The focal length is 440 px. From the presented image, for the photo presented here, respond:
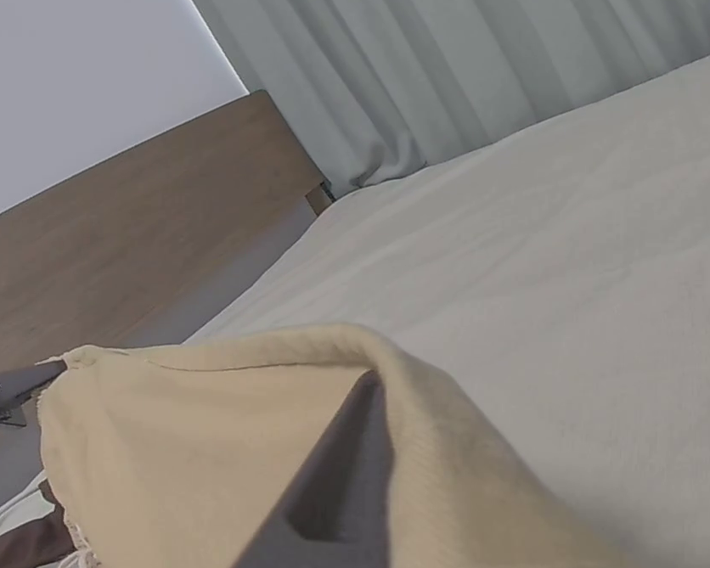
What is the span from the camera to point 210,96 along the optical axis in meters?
1.357

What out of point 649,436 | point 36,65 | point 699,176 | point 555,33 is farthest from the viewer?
point 36,65

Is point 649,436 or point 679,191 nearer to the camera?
point 649,436

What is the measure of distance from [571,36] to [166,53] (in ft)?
4.061

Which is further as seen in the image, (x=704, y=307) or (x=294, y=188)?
(x=294, y=188)

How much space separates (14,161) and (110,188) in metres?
0.269

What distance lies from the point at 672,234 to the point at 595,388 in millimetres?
205

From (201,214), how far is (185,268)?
162 mm

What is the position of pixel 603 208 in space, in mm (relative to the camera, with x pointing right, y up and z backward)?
(329, 85, -527)

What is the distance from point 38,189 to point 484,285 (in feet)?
3.570

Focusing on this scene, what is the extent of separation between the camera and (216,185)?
1256 mm

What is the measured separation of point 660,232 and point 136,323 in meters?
1.082

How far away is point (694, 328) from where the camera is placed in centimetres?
30.6

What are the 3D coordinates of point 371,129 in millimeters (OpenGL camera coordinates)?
(47, 469, -1298)

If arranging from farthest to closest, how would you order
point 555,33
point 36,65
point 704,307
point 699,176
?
point 36,65 → point 555,33 → point 699,176 → point 704,307

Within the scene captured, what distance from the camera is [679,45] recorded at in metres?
0.733

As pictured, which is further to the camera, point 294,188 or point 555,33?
point 294,188

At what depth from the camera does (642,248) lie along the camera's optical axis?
16.56 inches

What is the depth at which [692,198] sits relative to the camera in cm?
41.7

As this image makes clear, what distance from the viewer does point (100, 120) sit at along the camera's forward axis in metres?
1.112

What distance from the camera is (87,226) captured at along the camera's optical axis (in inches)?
39.57

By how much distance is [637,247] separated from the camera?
1.399ft

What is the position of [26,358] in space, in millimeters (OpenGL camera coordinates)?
(-706, -204, -877)
